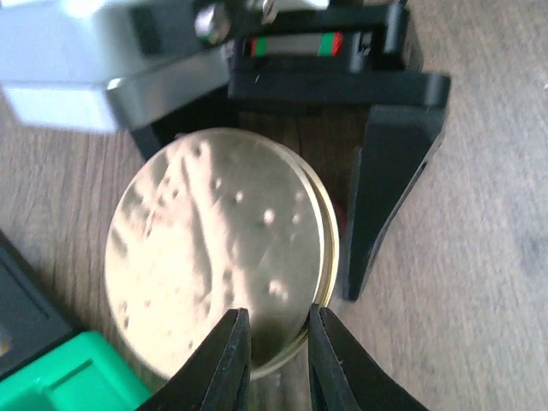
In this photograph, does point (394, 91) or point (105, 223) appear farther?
point (105, 223)

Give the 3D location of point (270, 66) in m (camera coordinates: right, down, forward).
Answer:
(-0.002, -0.046, 0.108)

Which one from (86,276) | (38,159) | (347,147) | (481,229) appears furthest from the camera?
(38,159)

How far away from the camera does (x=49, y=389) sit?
0.457 feet

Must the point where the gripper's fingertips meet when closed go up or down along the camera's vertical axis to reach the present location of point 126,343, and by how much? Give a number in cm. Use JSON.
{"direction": "down", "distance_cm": 4.1}

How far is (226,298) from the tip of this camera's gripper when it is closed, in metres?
0.019

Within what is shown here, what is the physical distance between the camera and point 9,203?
0.254 meters

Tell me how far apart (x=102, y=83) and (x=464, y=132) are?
5.87 inches

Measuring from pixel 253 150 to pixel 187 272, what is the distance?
0.146 feet

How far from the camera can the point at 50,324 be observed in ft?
0.523

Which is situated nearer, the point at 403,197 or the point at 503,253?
the point at 403,197

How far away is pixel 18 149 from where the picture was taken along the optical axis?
0.267m

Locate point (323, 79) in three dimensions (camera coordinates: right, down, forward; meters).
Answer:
(0.014, -0.039, 0.101)

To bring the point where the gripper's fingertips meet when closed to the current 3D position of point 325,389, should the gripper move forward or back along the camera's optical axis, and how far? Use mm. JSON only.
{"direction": "back", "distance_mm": 21}

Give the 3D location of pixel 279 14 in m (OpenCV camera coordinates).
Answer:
(0.001, -0.062, 0.106)

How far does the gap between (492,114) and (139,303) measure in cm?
16.6

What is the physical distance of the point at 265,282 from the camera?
9.7 centimetres

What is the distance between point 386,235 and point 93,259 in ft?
0.580

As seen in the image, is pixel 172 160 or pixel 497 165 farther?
pixel 497 165

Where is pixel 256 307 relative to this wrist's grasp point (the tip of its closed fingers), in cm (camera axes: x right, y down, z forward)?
(-0.7, -0.6, 0.2)

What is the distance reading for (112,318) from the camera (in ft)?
0.638

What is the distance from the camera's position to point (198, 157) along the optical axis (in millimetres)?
115

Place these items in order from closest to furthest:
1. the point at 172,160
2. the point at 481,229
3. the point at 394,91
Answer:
the point at 394,91
the point at 172,160
the point at 481,229

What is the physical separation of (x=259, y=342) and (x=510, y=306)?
10.3 centimetres

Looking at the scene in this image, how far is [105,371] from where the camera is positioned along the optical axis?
0.147 m

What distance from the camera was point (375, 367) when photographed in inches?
2.41

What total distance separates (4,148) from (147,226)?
245 millimetres
